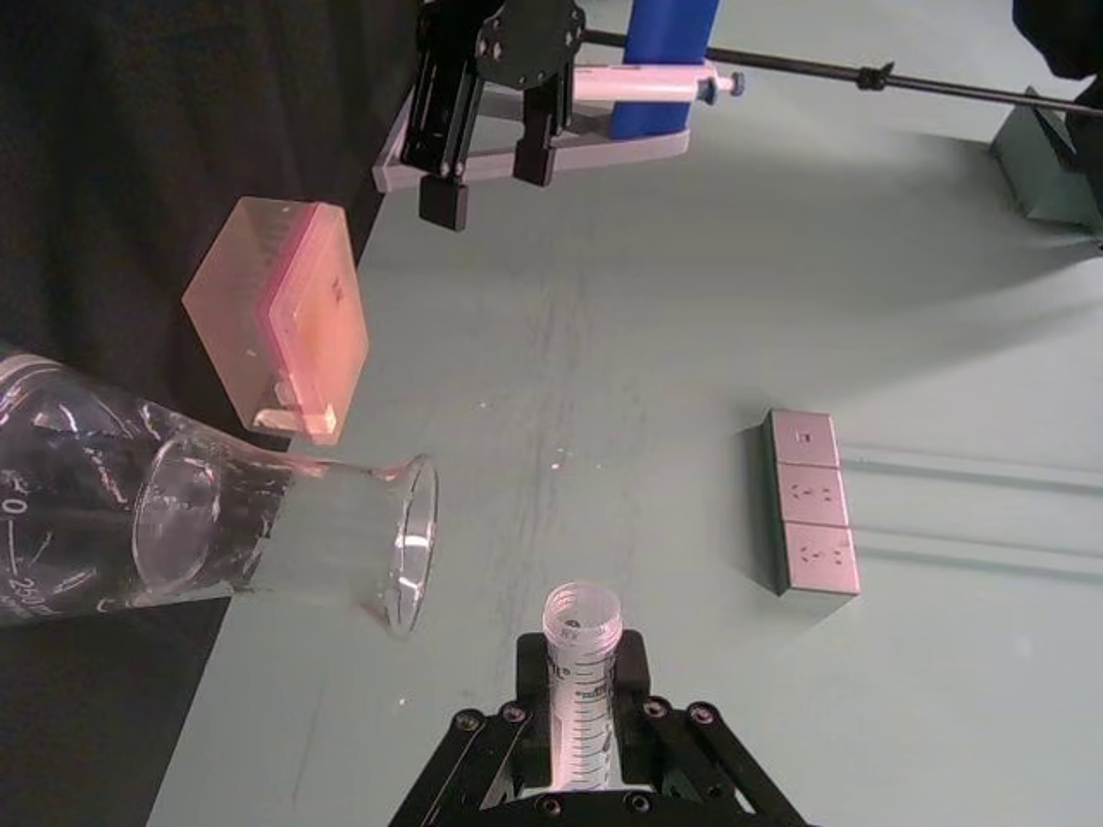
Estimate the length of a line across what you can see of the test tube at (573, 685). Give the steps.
Actual size ≈ 1.4 cm
Endpoints: (548, 685), (612, 685)
Size in pixels = 612 − 548 = 64 px
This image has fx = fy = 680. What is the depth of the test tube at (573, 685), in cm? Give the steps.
Depth = focal length × actual size ÷ size in pixels = 680 × 1.4 ÷ 64 = 14.9 cm
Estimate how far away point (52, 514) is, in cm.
13.9
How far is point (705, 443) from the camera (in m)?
0.909
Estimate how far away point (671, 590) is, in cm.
79.6
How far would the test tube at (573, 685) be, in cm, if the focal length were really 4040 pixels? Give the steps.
Depth = focal length × actual size ÷ size in pixels = 4040 × 1.4 ÷ 64 = 88.4 cm
